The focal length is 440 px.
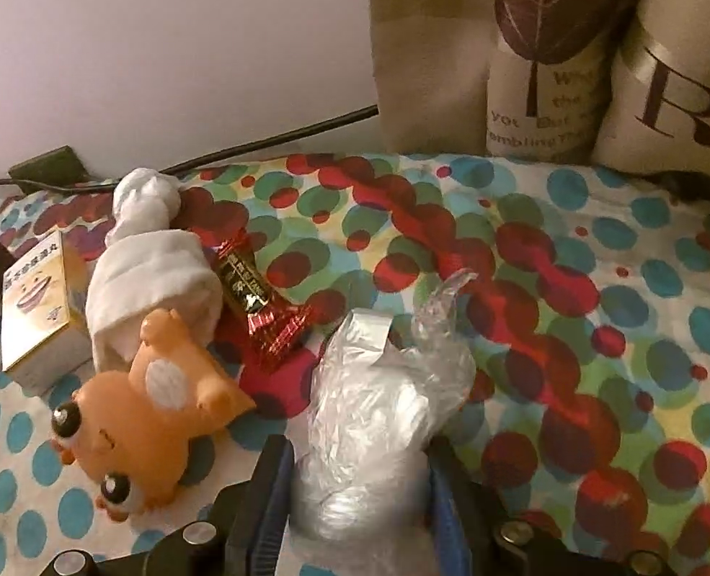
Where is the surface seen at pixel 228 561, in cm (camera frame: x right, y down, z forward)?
(-2.3, 4.8, 6.5)

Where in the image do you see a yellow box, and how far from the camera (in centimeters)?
(39, 301), 19.5 centimeters

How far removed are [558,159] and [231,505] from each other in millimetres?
231

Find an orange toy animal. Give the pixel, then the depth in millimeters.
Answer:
(143,409), 139 millimeters

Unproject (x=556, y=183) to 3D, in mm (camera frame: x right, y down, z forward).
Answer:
(107, -59, 215)

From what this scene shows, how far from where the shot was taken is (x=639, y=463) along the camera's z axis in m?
0.127

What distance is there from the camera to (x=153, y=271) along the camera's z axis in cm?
16.8

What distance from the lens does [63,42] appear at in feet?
0.721

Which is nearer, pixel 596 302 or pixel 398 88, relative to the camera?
pixel 596 302

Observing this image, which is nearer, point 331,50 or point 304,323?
point 304,323

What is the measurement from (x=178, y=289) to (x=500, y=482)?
0.462ft

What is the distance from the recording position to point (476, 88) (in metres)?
0.204

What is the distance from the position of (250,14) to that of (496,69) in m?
0.140

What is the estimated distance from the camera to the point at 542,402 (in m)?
0.149

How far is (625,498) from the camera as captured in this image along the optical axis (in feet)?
0.396

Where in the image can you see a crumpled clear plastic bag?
[374, 416]

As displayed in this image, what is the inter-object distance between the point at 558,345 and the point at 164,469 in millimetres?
159

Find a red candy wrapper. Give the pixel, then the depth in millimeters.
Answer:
(262, 308), 185 millimeters

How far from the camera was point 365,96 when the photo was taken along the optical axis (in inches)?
9.68

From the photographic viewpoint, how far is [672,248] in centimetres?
18.0

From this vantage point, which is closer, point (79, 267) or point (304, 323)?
point (304, 323)
